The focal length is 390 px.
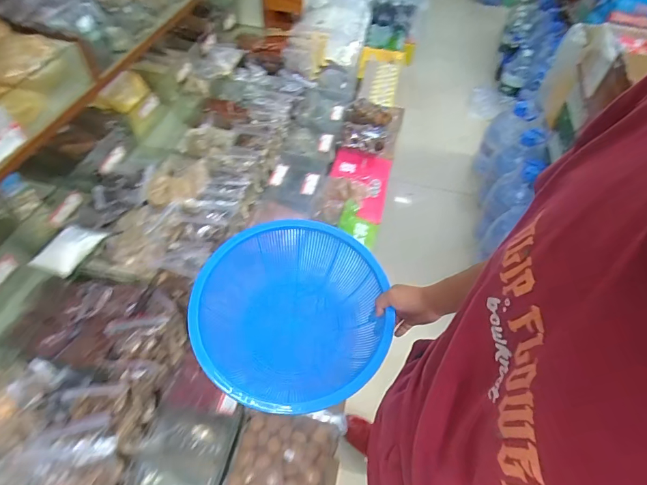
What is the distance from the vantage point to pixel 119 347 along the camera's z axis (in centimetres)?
72.8

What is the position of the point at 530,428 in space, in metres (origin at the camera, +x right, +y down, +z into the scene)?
(0.122, 0.110, 0.226)

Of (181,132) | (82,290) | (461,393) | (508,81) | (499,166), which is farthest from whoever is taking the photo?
(508,81)

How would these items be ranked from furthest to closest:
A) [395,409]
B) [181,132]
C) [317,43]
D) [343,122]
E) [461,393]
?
[317,43]
[343,122]
[181,132]
[395,409]
[461,393]

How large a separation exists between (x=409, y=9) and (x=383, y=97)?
0.856 metres

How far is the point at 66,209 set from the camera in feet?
2.890

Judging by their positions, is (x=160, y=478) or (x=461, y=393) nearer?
(x=461, y=393)

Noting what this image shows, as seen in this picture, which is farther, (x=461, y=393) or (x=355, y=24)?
(x=355, y=24)

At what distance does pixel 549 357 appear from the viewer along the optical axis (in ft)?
0.772

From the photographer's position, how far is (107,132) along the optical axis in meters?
0.965

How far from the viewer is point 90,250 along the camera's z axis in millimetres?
826

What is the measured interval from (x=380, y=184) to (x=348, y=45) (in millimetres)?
849

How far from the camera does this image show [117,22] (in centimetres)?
80.6

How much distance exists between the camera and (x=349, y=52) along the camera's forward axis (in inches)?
66.57

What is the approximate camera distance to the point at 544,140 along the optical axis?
5.451 feet

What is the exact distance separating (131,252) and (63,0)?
49.0 cm

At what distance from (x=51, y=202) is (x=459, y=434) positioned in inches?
38.94

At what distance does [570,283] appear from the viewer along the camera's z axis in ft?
0.775

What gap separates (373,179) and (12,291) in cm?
96.0

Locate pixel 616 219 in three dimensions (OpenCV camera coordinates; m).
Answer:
(0.174, -0.014, 0.227)

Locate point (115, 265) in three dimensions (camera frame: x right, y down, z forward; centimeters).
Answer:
(-45.1, 4.9, 86.0)

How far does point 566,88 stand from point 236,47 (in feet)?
4.202
